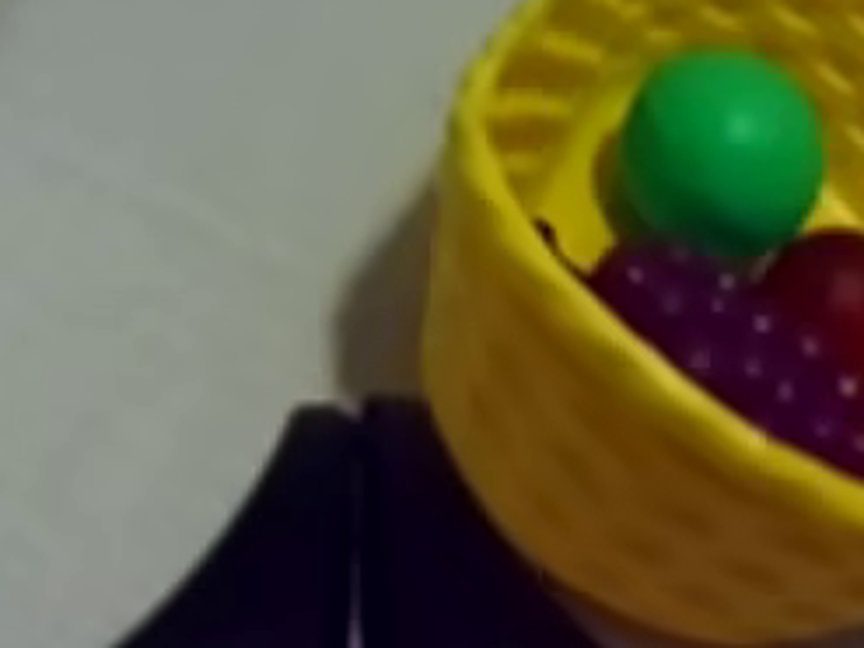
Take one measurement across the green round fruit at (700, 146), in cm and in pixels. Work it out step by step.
Physical size ≈ 6.1 cm
Edges: (624, 126), (824, 179)
Size in the image = √((824 − 624)² + (179 − 126)²) = 207 px
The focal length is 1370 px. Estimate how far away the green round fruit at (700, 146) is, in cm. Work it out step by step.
Distance = focal length × physical size / size in the image = 1370 × 6.1 / 207 = 40.4 cm
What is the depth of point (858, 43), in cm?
42.0
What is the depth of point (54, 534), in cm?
29.5
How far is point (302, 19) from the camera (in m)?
0.423
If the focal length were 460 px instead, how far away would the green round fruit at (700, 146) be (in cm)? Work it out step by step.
Distance = focal length × physical size / size in the image = 460 × 6.1 / 207 = 13.6 cm
